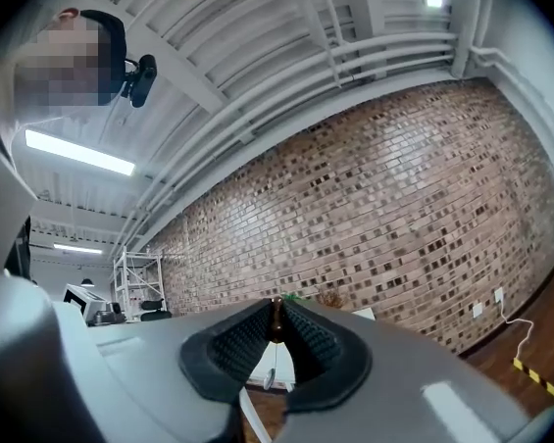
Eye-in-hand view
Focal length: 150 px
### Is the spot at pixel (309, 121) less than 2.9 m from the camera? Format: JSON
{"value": true}

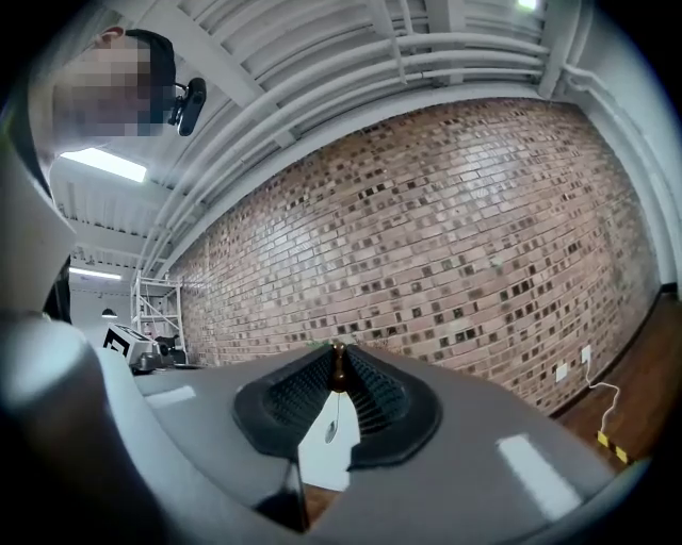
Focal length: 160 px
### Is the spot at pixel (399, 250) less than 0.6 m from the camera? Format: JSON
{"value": false}

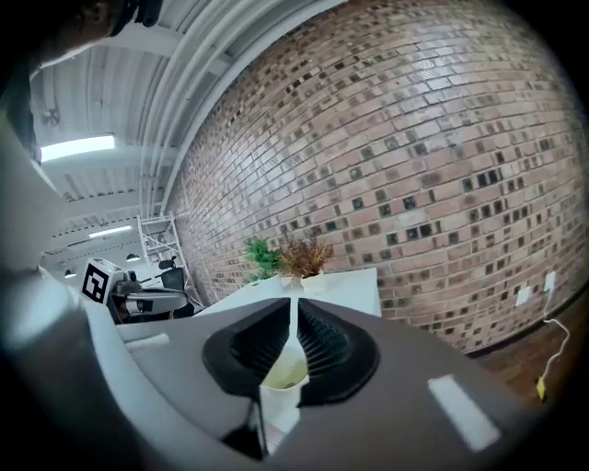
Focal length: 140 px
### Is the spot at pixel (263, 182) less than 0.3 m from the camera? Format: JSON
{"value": false}

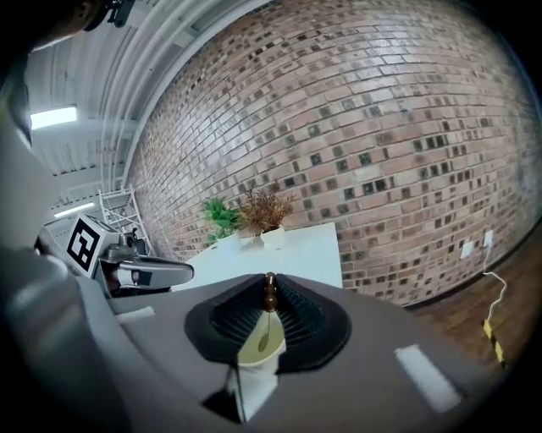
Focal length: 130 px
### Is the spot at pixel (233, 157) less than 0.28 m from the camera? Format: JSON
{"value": false}

